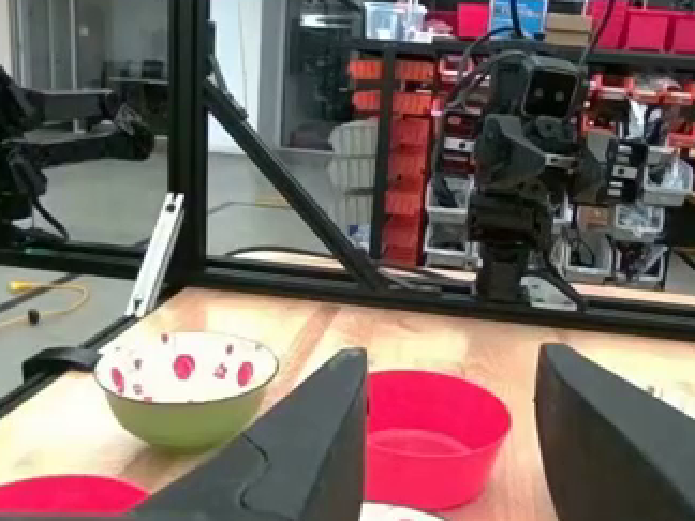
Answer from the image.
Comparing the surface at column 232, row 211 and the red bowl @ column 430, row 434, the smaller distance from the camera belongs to the red bowl @ column 430, row 434.
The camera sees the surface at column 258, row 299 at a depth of 2.6 feet.
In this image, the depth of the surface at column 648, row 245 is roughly 7.5 feet.
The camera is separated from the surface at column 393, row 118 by 9.3 feet.
